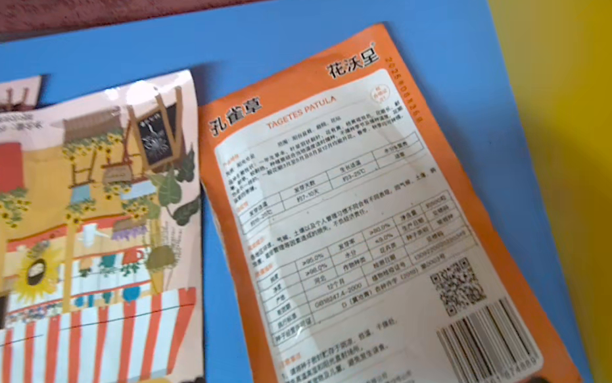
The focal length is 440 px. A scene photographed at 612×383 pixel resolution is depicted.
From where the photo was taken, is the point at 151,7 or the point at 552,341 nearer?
the point at 552,341

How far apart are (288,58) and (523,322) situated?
0.526 feet

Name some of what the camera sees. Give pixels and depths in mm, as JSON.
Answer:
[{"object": "orange seed bag", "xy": [367, 232], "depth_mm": 187}]

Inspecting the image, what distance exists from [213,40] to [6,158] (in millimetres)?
117

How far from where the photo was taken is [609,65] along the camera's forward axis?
0.115 meters

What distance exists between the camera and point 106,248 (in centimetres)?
21.1

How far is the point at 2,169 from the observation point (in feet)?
0.785

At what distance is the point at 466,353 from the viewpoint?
0.161m

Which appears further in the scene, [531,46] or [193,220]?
[193,220]

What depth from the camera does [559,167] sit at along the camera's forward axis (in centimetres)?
15.6

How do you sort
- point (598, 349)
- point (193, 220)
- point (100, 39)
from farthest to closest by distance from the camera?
point (100, 39)
point (193, 220)
point (598, 349)

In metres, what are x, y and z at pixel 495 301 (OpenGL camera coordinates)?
(0.073, -0.039, -0.165)

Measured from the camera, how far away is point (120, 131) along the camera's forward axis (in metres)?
0.234

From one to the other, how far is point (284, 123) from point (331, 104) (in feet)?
0.080

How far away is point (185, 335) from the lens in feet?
0.620

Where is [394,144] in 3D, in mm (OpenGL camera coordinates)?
(41, 20, -198)

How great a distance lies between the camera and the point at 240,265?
0.197m

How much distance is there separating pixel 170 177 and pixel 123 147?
3.3 centimetres
